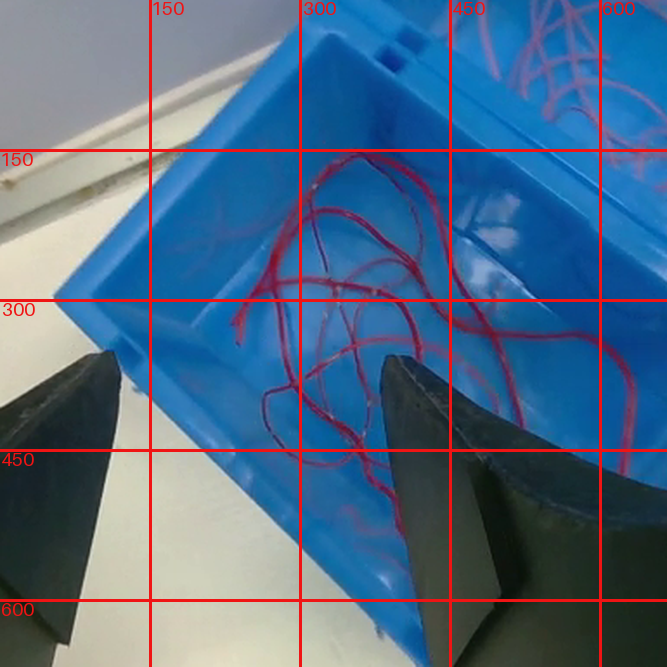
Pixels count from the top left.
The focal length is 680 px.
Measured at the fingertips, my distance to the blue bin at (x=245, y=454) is 9.0 centimeters.
